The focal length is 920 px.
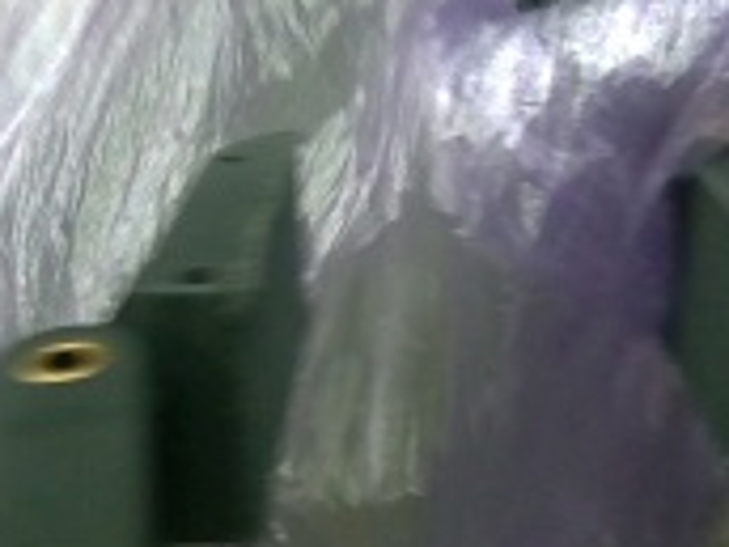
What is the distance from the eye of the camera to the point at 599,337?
0.313 ft

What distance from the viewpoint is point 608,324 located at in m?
0.095

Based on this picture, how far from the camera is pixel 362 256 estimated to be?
0.096 meters

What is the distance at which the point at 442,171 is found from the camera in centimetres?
9.5

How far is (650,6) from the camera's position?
0.304 feet

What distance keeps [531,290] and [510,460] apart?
0.018 metres

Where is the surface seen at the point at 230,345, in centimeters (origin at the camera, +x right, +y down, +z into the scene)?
(-1.0, 0.5, 7.3)

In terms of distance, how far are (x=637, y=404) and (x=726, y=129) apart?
1.19 inches

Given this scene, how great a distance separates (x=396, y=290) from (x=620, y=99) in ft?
0.099

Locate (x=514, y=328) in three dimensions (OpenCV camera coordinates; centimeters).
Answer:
(1.6, 0.6, 9.5)

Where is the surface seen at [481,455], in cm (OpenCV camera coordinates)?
(1.2, 1.9, 9.8)

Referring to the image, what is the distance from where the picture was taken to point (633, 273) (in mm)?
93

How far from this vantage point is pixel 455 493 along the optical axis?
98mm

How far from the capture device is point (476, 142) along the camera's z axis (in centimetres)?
9.4

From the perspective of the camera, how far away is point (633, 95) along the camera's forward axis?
9.1 cm
